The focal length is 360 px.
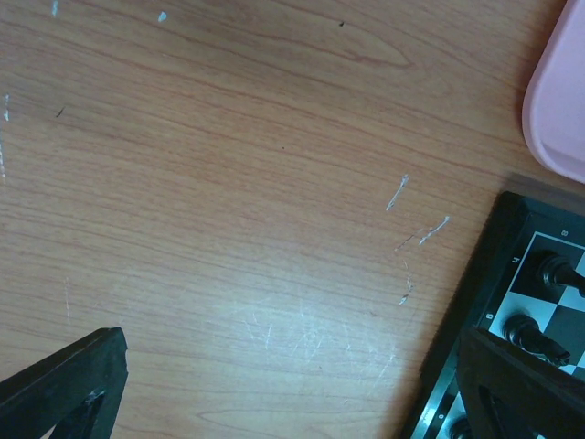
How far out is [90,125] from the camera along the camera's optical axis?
5.90 inches

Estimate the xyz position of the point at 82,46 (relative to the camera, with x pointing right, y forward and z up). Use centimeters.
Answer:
(-8.3, 14.2, 7.0)

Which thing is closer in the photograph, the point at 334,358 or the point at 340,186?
the point at 340,186

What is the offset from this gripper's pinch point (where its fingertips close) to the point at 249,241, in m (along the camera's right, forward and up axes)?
(-0.020, 0.077, 0.025)

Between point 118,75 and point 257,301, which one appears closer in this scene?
point 118,75

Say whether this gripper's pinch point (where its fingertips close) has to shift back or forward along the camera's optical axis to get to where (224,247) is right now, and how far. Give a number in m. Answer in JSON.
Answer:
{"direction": "forward", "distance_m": 0.076}

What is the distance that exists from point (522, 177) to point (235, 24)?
15.9cm

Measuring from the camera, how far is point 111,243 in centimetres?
16.4

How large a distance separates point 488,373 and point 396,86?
127 mm

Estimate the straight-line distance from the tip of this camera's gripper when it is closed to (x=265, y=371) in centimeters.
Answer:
10.9

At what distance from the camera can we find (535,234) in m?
0.17

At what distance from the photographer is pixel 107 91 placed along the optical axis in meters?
0.15

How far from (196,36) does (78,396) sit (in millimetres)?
135

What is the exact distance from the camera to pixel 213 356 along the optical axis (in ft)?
0.61

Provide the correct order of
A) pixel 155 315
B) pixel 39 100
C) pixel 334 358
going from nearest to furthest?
pixel 39 100
pixel 155 315
pixel 334 358

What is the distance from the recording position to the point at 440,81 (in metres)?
0.17

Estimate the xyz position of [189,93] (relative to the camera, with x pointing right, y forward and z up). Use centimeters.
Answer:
(-4.2, 15.2, 5.4)

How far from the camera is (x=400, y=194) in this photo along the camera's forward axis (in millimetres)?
177

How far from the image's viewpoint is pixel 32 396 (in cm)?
6.2

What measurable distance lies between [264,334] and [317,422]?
6.8cm

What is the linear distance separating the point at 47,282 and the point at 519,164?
0.780 feet

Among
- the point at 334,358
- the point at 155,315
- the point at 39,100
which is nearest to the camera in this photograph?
the point at 39,100

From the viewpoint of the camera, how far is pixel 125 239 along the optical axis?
0.16 m

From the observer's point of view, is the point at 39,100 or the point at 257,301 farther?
the point at 257,301

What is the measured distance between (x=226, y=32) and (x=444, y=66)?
9.9 centimetres

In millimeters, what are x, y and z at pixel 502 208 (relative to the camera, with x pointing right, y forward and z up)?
(108, 179, 6)

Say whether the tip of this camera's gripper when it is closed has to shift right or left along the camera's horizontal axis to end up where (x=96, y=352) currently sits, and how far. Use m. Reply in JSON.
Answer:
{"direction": "left", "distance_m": 0.045}
